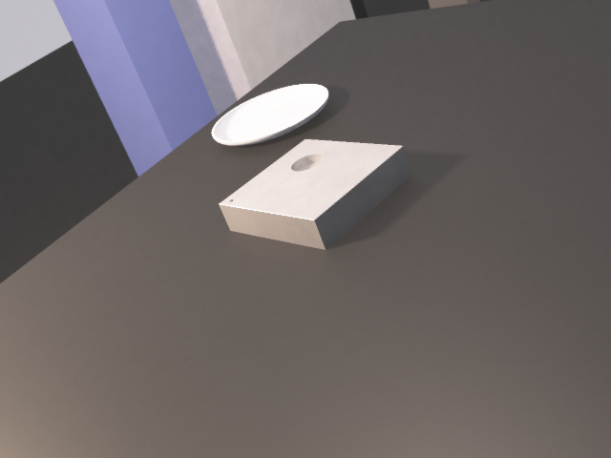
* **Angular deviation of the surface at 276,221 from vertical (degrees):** 0
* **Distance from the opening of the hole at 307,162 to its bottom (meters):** 0.012
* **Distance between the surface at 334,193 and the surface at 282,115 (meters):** 0.401
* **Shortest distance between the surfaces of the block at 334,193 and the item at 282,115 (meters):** 0.120
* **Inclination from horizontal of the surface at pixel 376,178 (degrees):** 90
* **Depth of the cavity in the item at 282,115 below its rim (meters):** 0.014
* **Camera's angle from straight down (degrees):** 63
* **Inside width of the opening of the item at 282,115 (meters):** 0.183
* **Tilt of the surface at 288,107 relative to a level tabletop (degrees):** 0
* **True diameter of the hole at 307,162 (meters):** 0.041
